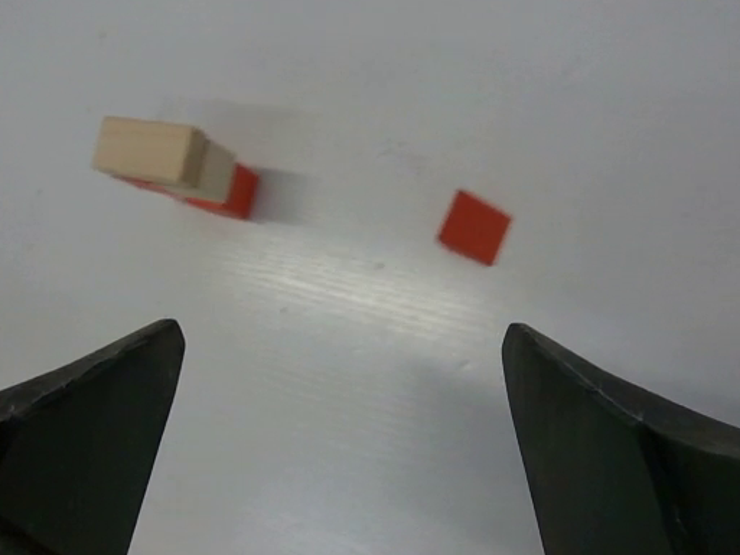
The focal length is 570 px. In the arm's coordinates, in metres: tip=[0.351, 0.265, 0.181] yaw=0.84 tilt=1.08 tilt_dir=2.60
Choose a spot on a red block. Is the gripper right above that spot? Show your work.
Red block: pixel (475, 227)
Going straight down, the gripper lands at: (451, 349)
Offset right in the image ≈ 0.015 m
Offset up in the image ≈ 0.066 m
Image right, in the arm's axes = (cos(yaw), sin(yaw)) = (cos(0.84), sin(0.84)) = (0.667, 0.745)
Image up, in the arm's axes = (-sin(yaw), cos(yaw)) = (-0.745, 0.667)
Move = offset right × image right + offset up × image up = 0.015 × (0.667, 0.745) + 0.066 × (-0.745, 0.667) = (-0.039, 0.055) m
Goal = tip + move = (0.351, 0.265) + (-0.039, 0.055) = (0.312, 0.320) m
Length of the move = √((-0.039)² + 0.055²) = 0.067 m
Lined up (within 0.02 m)? 0.067 ≥ 0.02, so no
